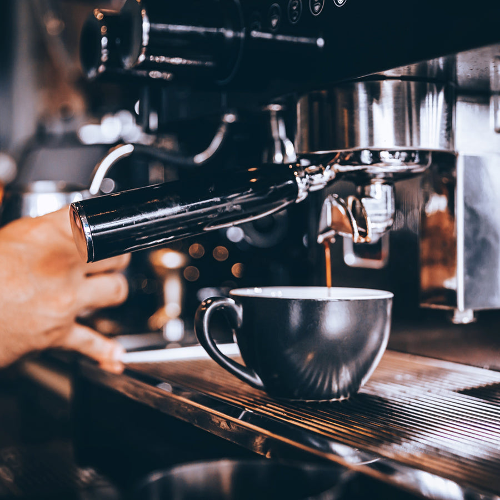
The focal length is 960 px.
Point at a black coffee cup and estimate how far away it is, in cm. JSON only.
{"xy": [301, 338], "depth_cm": 53.4}
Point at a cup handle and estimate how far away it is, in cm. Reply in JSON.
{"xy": [210, 343], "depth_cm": 54.9}
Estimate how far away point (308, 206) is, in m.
0.73
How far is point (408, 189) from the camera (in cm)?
65.4
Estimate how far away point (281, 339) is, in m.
0.54
